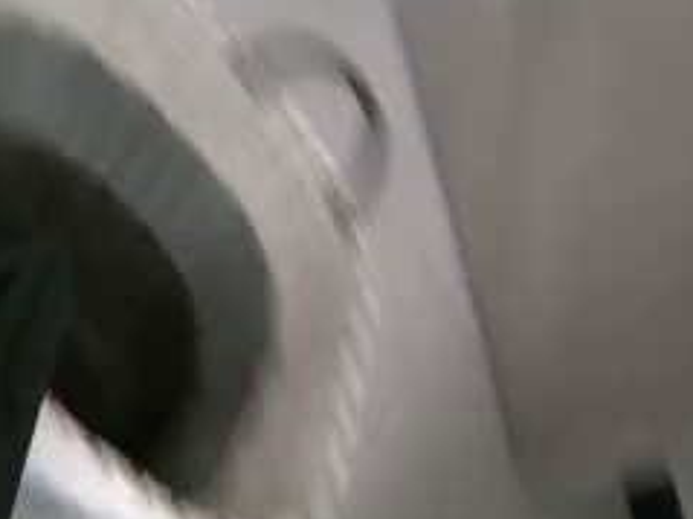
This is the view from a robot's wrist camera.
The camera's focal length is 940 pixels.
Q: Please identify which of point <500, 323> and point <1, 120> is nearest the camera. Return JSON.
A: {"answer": "point <1, 120>"}
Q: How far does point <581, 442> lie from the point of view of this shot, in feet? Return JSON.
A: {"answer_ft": 4.2}
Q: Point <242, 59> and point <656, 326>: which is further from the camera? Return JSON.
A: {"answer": "point <656, 326>"}
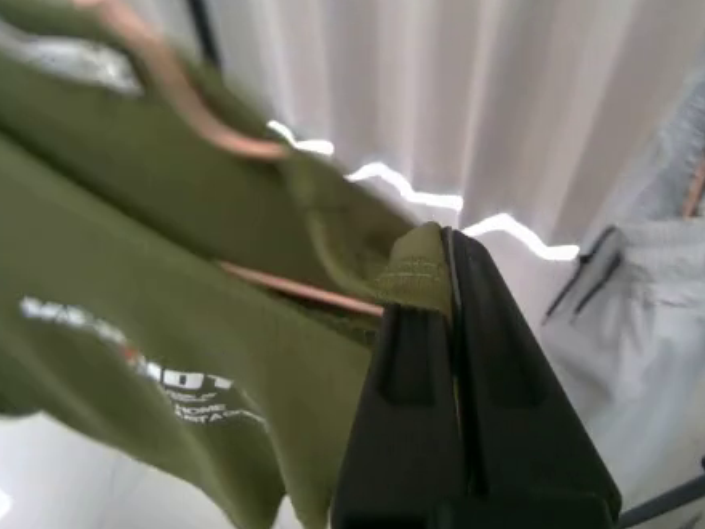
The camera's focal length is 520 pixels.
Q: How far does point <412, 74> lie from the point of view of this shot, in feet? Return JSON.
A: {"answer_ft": 4.0}
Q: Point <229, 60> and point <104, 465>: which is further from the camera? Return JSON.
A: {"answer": "point <229, 60>"}
